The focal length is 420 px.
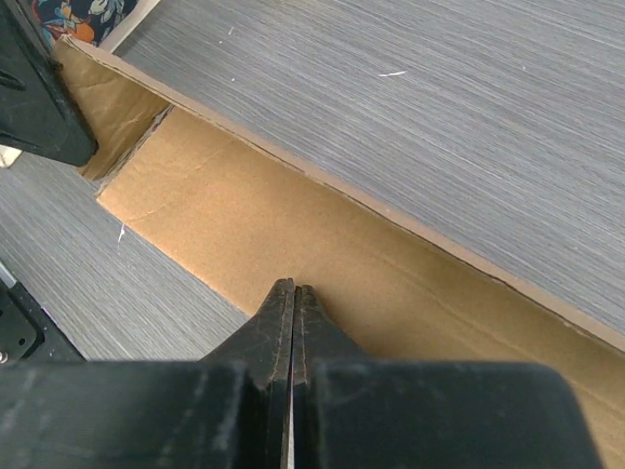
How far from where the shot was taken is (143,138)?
7.21 inches

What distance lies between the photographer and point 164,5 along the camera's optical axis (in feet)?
1.595

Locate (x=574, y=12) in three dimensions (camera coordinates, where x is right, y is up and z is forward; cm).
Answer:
(23.4, 19.8, 38.4)

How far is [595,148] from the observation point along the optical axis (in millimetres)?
337

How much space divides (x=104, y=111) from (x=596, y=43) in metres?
0.401

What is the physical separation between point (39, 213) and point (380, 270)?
1.322 ft

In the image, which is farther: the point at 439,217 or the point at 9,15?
the point at 439,217

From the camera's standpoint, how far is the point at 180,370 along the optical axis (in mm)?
34

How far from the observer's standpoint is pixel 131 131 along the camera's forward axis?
17.8cm

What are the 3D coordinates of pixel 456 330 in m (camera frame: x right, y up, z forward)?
(0.046, -0.030, 0.134)

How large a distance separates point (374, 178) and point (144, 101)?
223 millimetres

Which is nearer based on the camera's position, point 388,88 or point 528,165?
point 528,165

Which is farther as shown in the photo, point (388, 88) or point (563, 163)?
point (388, 88)

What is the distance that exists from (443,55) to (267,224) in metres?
0.314

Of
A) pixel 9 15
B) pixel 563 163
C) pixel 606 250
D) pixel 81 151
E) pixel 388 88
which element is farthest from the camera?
pixel 388 88

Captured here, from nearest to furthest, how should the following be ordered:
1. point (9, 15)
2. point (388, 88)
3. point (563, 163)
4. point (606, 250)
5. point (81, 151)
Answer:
point (9, 15) → point (81, 151) → point (606, 250) → point (563, 163) → point (388, 88)

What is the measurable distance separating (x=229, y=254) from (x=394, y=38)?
0.337 metres

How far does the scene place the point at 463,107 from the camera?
0.371m

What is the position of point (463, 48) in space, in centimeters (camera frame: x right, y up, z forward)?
(13.8, 17.1, 39.2)

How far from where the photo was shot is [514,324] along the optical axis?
0.434 feet

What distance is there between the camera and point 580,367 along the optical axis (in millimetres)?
125

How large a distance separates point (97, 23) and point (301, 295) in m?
0.428

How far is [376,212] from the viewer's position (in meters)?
0.150
